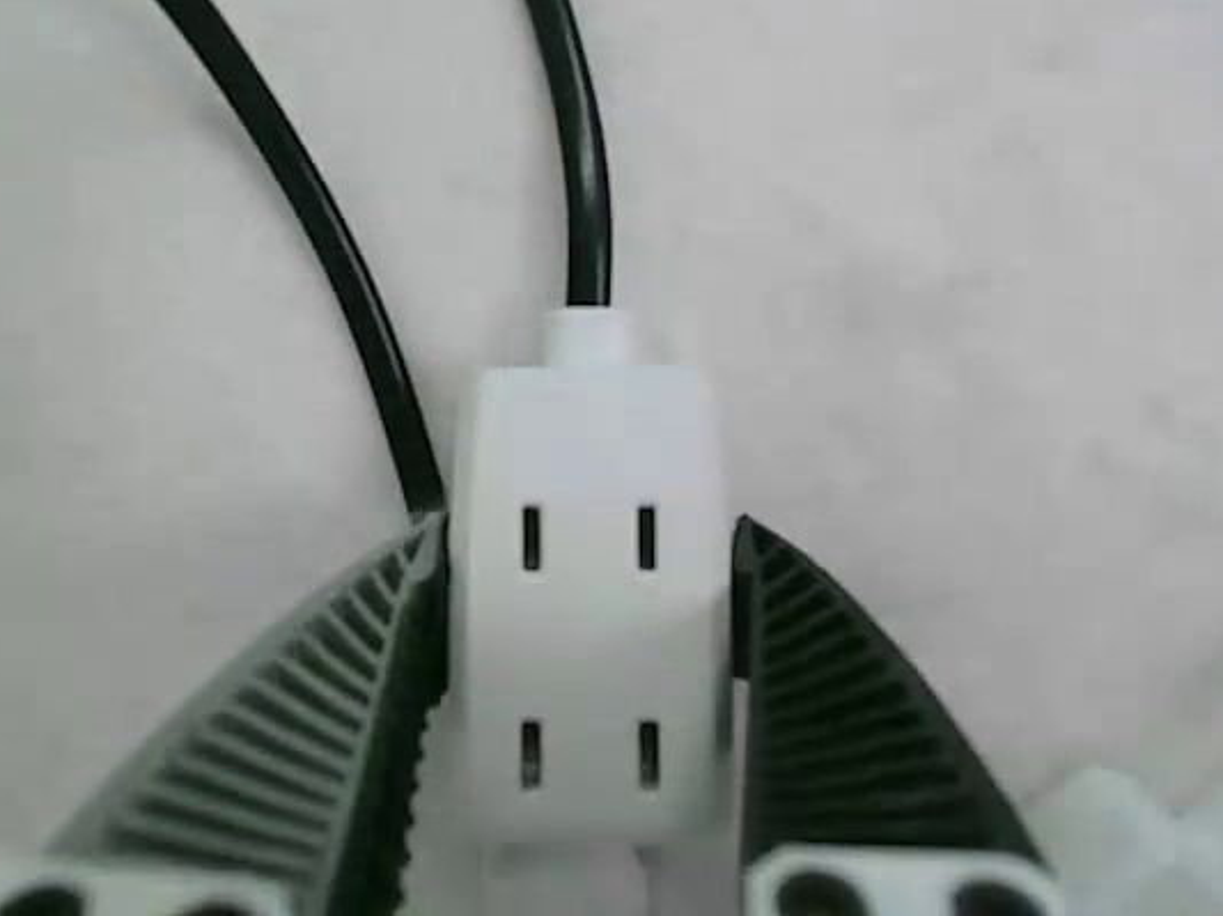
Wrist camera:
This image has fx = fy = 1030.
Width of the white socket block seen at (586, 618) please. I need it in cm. Probably around 2.9 centimetres.
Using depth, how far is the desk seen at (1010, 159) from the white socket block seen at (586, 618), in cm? ~7.4 centimetres
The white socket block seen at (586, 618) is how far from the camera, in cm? Looks like 10.8 centimetres.
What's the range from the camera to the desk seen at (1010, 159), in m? Its depth is about 0.123 metres.
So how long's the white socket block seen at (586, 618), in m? Best guess, 0.056 metres.
